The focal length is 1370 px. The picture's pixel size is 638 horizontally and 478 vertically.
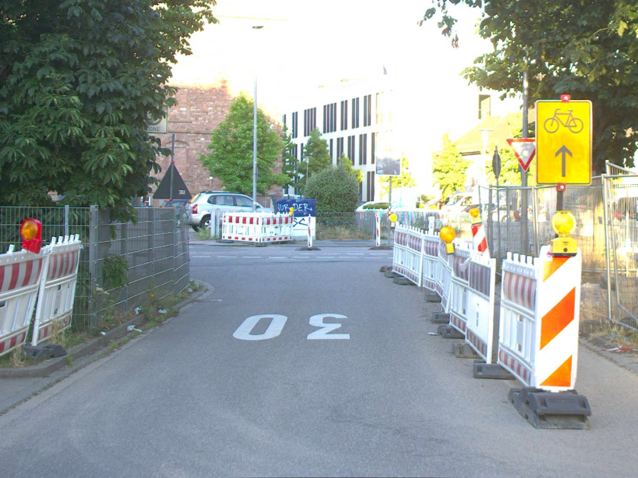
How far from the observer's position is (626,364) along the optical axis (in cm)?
1425

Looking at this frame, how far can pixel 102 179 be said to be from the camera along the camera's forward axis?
16.0 m

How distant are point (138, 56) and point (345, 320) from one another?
4.50 meters

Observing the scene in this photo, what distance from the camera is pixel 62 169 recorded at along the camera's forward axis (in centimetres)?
1586

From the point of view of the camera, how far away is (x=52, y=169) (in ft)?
51.8

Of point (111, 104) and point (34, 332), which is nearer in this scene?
point (34, 332)

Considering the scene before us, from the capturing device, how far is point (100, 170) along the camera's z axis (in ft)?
52.2

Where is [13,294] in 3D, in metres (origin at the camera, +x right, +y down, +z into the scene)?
(-2.73, 0.49, 12.26)

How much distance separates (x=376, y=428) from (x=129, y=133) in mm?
8061

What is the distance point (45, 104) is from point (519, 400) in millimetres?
7686

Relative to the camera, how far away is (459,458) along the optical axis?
27.9ft

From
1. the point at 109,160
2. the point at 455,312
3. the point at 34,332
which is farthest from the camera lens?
the point at 455,312

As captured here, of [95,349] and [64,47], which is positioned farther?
[64,47]

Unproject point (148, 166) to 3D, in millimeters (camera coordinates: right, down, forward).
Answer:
(-2124, -903, 17070)

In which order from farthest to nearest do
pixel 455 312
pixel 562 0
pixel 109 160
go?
1. pixel 455 312
2. pixel 562 0
3. pixel 109 160

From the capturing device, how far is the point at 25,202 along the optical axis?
1607 centimetres

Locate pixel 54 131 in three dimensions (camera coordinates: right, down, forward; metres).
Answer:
(-3.00, -1.21, 15.51)

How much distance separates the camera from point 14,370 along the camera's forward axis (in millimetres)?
12334

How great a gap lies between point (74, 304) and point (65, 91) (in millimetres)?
2676

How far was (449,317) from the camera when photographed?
62.2ft

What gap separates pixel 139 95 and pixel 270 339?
3.30m

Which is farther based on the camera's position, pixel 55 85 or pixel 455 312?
pixel 455 312

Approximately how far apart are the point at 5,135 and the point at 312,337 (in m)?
4.24
